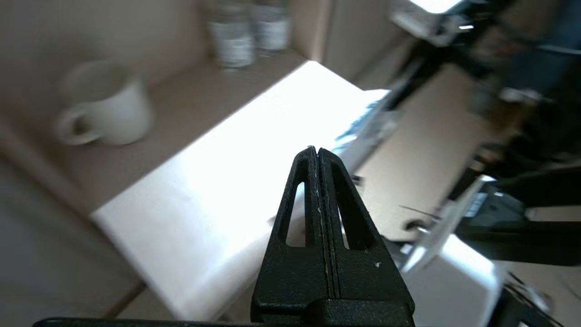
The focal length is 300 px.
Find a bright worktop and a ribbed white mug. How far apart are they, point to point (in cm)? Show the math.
Bright worktop: at (191, 195), depth ≈ 42.2 cm
Ribbed white mug: at (106, 111), depth ≈ 41.1 cm
Gap in the image plane ≈ 16.6 cm
Depth gap = 42.2 - 41.1 = 1.1 cm
Total distance = √(gap in the image plane² + depth gap²) = √(16.6² + 1.1²) = 16.6 cm
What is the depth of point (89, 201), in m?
0.41
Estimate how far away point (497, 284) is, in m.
0.30
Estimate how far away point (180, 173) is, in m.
0.44
